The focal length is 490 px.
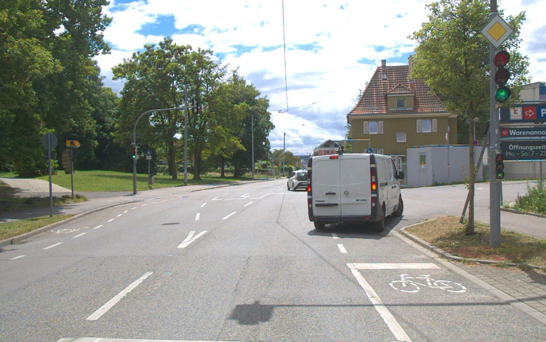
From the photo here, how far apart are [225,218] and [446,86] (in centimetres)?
793

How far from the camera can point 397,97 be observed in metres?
51.0

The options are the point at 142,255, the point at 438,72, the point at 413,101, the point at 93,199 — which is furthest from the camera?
the point at 413,101

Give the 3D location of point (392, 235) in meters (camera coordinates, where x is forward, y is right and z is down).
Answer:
(11.95, 2.91, 1.49)

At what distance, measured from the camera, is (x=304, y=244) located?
412 inches

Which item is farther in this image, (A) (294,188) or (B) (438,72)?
(A) (294,188)

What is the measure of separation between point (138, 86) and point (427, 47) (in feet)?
168

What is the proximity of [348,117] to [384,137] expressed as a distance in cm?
424

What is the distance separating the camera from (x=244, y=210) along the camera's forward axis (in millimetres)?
19231

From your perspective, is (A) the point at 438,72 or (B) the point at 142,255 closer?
(B) the point at 142,255

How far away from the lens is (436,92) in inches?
486

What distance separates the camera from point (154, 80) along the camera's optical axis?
197ft

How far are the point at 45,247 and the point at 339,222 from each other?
6.85 metres

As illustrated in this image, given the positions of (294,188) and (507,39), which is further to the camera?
(294,188)

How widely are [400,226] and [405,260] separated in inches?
196

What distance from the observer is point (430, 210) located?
16.6m

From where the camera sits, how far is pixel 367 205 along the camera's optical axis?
12.0m

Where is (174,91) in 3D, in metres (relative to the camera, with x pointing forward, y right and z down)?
(59.81, -11.95, -9.22)

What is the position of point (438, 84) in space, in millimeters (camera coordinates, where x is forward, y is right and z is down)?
(11889, 3997, -1985)

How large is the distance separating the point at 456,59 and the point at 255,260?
5666 millimetres

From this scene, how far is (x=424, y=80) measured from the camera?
11525 mm

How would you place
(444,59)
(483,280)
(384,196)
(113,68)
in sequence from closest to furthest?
1. (483,280)
2. (444,59)
3. (384,196)
4. (113,68)

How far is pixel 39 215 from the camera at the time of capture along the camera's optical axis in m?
19.0
